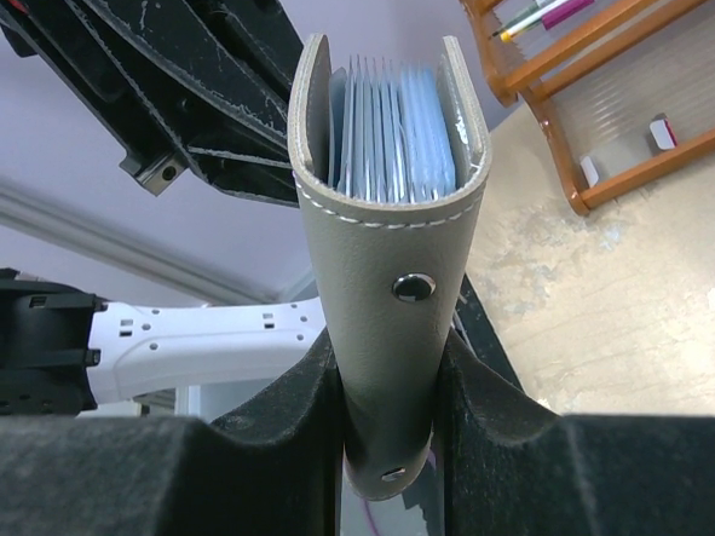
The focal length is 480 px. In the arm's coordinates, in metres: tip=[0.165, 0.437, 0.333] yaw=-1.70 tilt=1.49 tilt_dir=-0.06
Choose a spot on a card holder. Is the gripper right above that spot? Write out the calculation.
Card holder: at (388, 259)
Going straight down, the gripper lands at: (672, 473)
Gap right in the image ≈ 0.049 m (measured in the arm's xy plane; from this camera angle, the point appears left of the landing spot)
Gap up in the image ≈ -0.026 m (measured in the arm's xy plane; from this camera angle, the point appears above the landing spot)
Image right, in the arm's axes = (cos(yaw), sin(yaw)) = (cos(-1.70), sin(-1.70)) = (-0.129, -0.992)
Image up, in the arm's axes = (-sin(yaw), cos(yaw)) = (0.992, -0.129)
Move = gap right × image right + gap up × image up = 0.049 × (-0.129, -0.992) + (-0.026) × (0.992, -0.129) = (-0.032, -0.045) m
Target = tip + move = (0.165, 0.437) + (-0.032, -0.045) = (0.133, 0.392) m
Length of the move = √((-0.032)² + (-0.045)²) = 0.055 m
Lined up (within 0.02 m)? 0.055 ≥ 0.02, so no
